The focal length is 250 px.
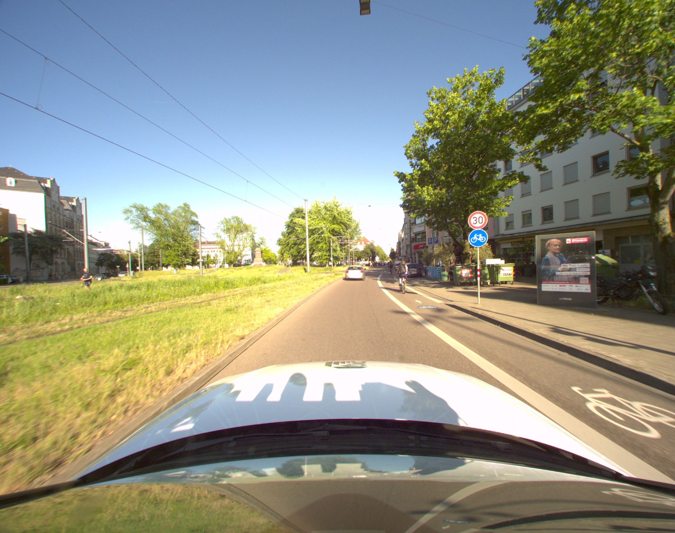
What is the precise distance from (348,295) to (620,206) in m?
20.6

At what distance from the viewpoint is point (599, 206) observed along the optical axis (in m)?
18.9

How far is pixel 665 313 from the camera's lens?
6714 mm

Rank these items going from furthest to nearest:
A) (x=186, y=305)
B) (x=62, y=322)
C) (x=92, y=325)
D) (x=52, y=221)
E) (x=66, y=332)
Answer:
(x=52, y=221) > (x=186, y=305) > (x=62, y=322) > (x=92, y=325) > (x=66, y=332)

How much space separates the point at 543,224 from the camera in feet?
75.3

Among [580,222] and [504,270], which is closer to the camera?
[504,270]

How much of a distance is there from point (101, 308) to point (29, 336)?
363 centimetres

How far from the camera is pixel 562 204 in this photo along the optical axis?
838 inches

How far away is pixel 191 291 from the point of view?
551 inches

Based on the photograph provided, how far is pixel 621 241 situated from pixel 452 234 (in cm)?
1152

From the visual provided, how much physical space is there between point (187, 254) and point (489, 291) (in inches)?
3289

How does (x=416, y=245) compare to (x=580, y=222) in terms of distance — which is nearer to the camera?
(x=580, y=222)

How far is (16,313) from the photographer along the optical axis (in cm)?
785

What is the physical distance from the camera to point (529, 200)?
79.2 ft

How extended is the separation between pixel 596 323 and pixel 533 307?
2.25 m

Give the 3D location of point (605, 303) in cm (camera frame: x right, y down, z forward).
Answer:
(865, 125, 829)

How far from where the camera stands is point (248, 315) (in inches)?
274

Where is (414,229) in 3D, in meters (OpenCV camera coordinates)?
(16.07, -7.83, 56.33)

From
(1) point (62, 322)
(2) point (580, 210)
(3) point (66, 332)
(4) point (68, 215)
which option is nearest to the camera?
(3) point (66, 332)

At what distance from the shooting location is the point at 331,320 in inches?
271

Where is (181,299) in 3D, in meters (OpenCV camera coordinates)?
(-7.79, 1.66, 12.27)

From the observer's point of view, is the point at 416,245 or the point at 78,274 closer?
the point at 416,245

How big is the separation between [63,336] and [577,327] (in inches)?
426
